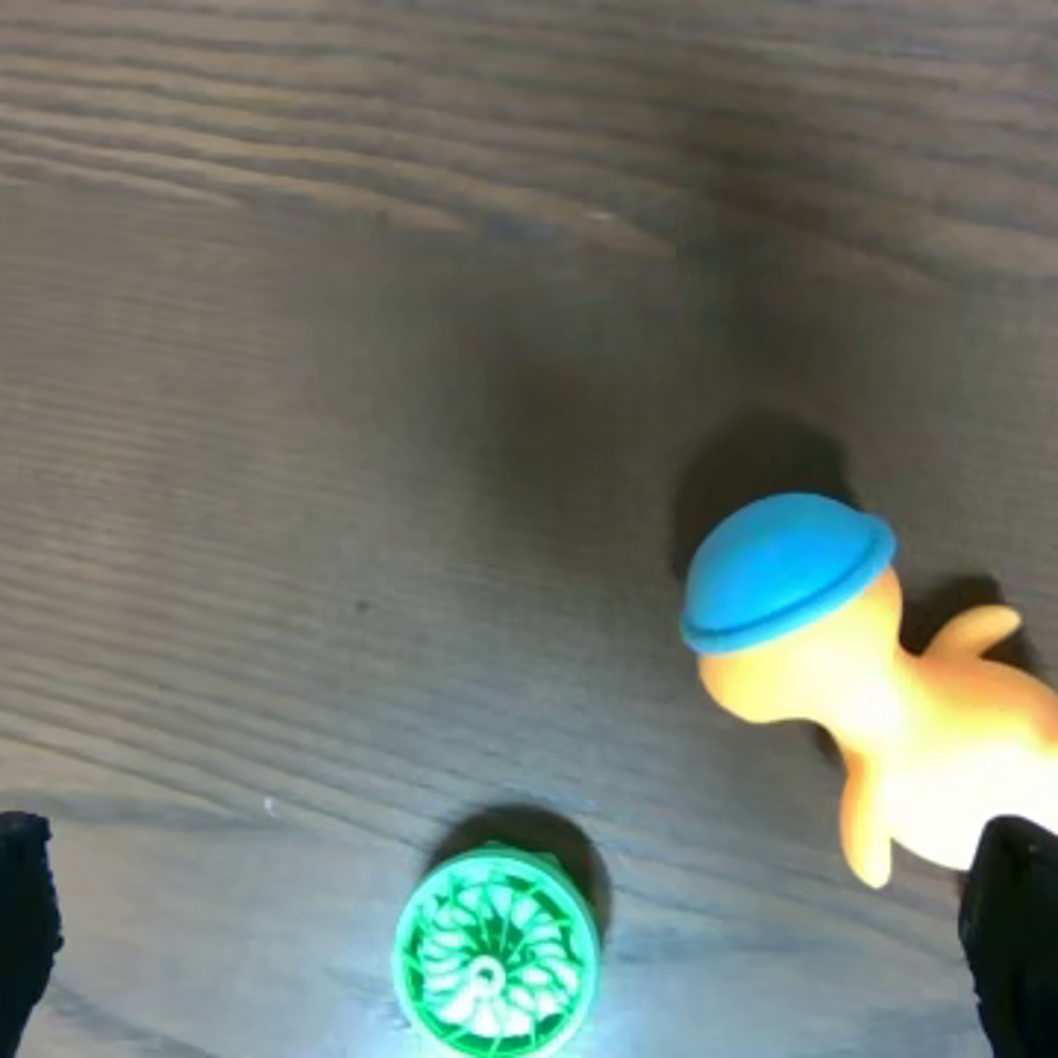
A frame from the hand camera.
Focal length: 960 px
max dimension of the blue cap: 4.8 centimetres
